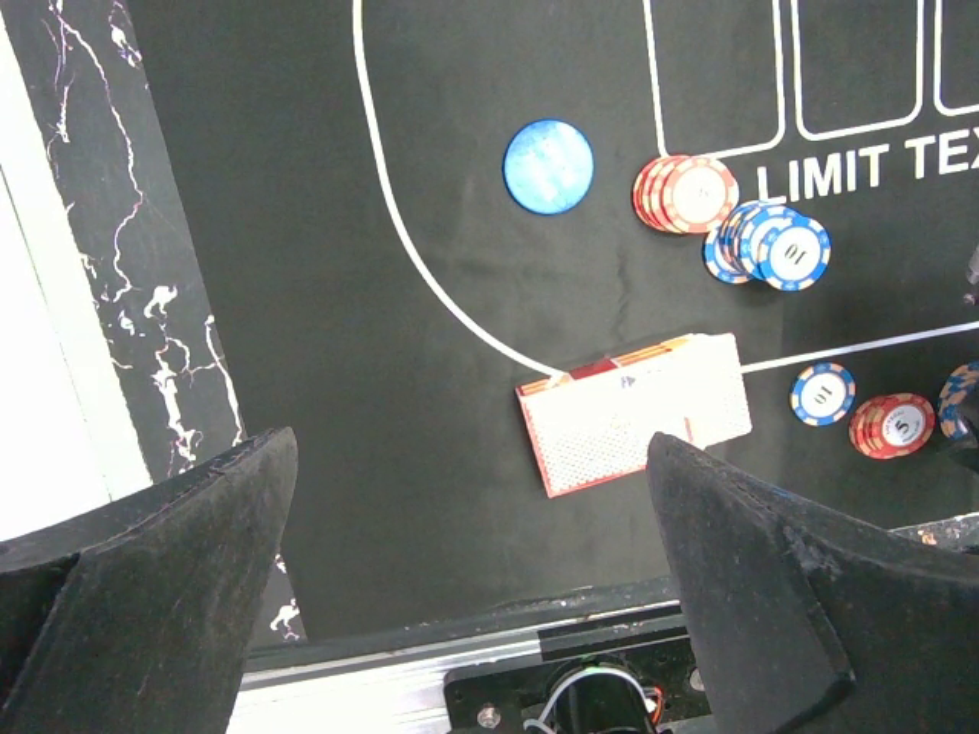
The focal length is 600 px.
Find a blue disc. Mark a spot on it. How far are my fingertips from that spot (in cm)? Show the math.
Where the fingertips would meet: pixel (470, 445), depth ≈ 14.9 cm
Blue disc: pixel (548, 164), depth ≈ 32.2 cm
Ahead = object depth - fingertip depth = 32.2 - 14.9 = 17.3 cm
Right of the fingertips ≈ 4.0 cm
Down from the fingertips ≈ -13.0 cm
Distance = sqrt(ahead^2 + right^2 + down^2) = sqrt(17.3^2 + 4.0^2 + (-13.0)^2) = 22.0 cm
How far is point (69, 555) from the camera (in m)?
0.071
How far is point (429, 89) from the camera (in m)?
0.314
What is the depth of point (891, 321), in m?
0.361
